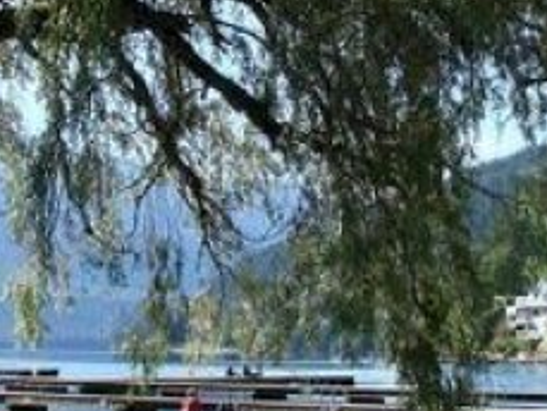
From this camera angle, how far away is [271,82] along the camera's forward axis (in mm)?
9721

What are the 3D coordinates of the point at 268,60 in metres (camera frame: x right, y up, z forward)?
(-0.03, 0.80, 9.90)

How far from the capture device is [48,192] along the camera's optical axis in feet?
32.0

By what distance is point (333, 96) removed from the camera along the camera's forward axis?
9.19 m

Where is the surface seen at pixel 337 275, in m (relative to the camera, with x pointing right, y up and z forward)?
(0.36, -0.39, 9.94)

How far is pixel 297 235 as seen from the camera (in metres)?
10.4

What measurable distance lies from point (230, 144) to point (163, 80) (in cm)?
72

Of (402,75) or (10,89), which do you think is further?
(10,89)

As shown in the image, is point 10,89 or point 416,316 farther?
point 10,89

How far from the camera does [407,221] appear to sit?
30.9 feet

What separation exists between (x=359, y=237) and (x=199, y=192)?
2.29 metres

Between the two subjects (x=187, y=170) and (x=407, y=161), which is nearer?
(x=407, y=161)

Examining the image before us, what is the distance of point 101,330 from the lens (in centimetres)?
1278

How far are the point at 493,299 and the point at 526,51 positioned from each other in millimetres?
1486

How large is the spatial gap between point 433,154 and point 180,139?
2.88 m

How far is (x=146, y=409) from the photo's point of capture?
40.0 m

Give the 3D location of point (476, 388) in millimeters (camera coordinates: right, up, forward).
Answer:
(1168, -1050, 10317)

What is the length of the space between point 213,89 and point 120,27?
1839 mm

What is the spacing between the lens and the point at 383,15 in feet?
30.0

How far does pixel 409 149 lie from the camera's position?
9.28m

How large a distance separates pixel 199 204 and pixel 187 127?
51 centimetres
